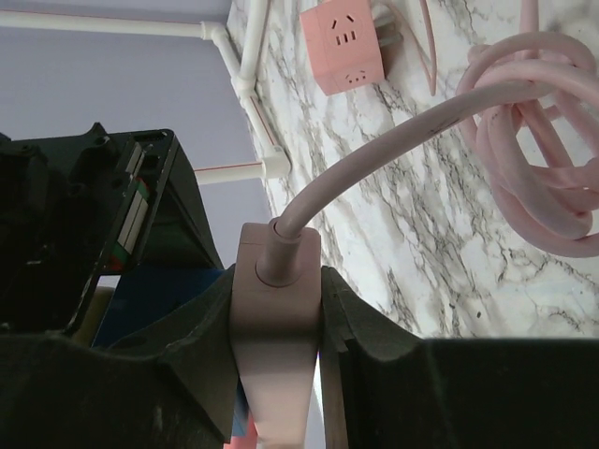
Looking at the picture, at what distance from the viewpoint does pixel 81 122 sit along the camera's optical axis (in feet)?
2.12

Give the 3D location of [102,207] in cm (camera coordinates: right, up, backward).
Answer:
(-5.6, 0.6, -10.2)

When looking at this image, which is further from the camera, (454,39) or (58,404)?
(454,39)

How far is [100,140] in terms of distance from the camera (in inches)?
4.48

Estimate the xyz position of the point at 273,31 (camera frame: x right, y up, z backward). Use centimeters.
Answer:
(-4.3, 30.0, -55.2)

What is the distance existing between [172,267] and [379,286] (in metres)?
0.30

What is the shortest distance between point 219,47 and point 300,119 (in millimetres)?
327

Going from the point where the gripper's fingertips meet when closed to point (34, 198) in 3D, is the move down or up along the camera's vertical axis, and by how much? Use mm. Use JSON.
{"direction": "up", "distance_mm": 27}

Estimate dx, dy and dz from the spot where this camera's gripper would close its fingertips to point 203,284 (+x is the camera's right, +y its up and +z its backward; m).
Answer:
(-0.038, -0.006, -0.014)

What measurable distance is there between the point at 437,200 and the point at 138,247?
26.9cm

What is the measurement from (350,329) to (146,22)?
0.79m

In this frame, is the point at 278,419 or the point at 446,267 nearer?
the point at 278,419

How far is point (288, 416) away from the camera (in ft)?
0.55

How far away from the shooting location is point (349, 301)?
4.01 inches

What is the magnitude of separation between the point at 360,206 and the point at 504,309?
0.20 meters

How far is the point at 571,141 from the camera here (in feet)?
0.68

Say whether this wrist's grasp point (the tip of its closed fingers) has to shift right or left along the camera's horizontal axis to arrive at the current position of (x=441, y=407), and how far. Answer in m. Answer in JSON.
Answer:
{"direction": "right", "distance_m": 0.019}

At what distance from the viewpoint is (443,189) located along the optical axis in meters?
0.31

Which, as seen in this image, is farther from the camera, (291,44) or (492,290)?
(291,44)

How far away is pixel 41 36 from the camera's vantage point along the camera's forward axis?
0.66m

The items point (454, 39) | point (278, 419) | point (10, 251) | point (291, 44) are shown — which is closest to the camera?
point (10, 251)

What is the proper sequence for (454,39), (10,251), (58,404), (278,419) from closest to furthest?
(58,404) < (10,251) < (278,419) < (454,39)

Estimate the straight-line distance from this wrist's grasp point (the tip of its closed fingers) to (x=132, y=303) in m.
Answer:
0.07

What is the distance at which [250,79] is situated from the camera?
2.092 feet

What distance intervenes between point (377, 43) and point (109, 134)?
0.25m

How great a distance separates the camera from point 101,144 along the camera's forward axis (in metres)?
0.11

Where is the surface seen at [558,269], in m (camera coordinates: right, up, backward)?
(0.166, -0.026, -0.235)
